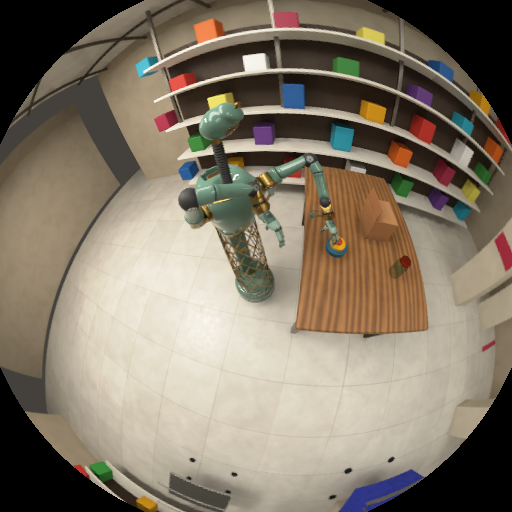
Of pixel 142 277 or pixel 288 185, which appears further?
pixel 288 185

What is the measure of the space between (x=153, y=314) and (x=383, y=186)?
2.919 meters

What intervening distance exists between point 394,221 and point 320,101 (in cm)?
178.2

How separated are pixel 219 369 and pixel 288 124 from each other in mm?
3002

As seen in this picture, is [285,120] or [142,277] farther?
[142,277]

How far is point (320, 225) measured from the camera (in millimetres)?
1041

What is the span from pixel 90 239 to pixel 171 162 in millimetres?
2924

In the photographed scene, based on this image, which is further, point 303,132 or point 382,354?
point 303,132

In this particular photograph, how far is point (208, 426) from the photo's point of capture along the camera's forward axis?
101.5 centimetres

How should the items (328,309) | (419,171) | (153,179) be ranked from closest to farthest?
(328,309) → (419,171) → (153,179)

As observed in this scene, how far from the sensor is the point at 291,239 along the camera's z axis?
2039 millimetres

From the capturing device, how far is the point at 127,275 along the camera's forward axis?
207.5cm

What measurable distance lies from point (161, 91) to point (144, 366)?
14.036 ft

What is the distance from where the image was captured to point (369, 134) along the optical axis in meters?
1.482

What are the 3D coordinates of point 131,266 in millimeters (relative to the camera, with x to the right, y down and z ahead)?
(-1972, 166, 2154)

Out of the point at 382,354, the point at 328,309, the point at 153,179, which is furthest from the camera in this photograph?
the point at 153,179

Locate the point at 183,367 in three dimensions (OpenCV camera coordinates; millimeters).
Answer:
(-761, 1171, 1381)

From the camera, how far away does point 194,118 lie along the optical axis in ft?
5.514

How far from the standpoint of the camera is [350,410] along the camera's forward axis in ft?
3.108

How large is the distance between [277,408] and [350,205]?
188.0cm

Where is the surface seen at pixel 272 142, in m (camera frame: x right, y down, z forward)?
(0.210, -1.445, 1.798)

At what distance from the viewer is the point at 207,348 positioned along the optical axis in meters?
1.482

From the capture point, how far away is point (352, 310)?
29.14 inches
